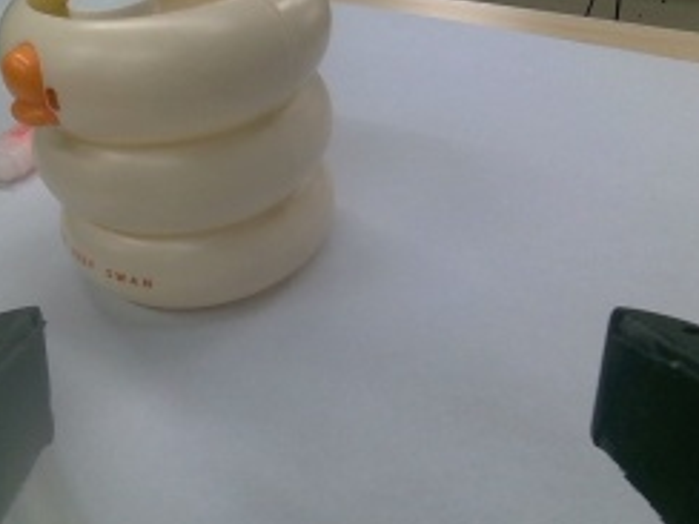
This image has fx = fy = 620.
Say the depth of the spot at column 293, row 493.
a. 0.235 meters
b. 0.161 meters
b. 0.161 meters
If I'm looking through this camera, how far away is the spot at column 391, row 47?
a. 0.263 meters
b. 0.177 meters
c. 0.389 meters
c. 0.389 meters
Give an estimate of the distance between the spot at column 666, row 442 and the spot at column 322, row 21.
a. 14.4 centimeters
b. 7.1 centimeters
a. 14.4 centimeters
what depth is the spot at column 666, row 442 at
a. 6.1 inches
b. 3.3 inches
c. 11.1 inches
b. 3.3 inches
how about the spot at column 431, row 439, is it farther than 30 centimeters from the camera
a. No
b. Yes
a. No
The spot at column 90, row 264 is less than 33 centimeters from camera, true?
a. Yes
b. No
a. Yes
